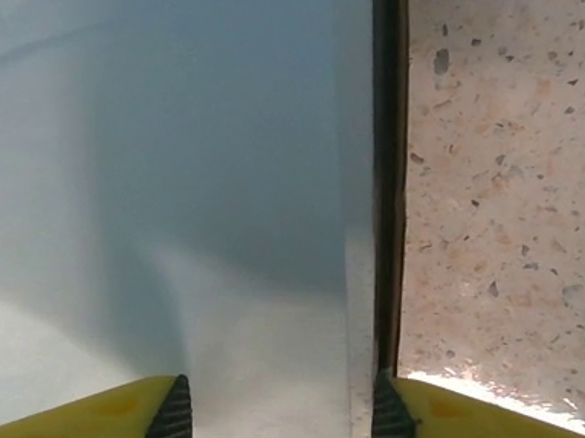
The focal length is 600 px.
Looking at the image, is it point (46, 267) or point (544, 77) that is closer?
point (46, 267)

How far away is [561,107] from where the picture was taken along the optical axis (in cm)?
12.9

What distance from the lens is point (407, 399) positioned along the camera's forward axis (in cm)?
8.1

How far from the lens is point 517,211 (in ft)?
0.456

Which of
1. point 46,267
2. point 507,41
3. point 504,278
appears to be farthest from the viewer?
point 504,278

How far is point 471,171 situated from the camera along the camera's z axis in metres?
0.137

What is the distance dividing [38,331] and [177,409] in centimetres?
3.8

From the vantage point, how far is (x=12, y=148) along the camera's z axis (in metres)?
0.093

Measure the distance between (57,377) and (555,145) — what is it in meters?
0.113

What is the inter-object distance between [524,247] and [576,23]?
5.1cm

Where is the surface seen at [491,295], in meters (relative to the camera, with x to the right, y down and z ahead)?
(0.049, 0.019, 0.148)

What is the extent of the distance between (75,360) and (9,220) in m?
0.029

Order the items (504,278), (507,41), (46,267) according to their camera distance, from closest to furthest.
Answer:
(46,267), (507,41), (504,278)

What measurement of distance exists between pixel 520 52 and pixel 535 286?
5.6cm

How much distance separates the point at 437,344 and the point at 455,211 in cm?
3.7

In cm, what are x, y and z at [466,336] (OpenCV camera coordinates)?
(4.4, 3.0, 15.4)

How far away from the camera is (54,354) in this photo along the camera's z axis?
10.8 cm

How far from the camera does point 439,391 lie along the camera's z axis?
3.31 inches

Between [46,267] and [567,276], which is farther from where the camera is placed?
[567,276]

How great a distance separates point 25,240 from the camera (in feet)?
0.325

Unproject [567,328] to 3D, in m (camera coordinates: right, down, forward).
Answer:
(0.067, 0.027, 0.148)

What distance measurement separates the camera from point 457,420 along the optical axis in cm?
7.5
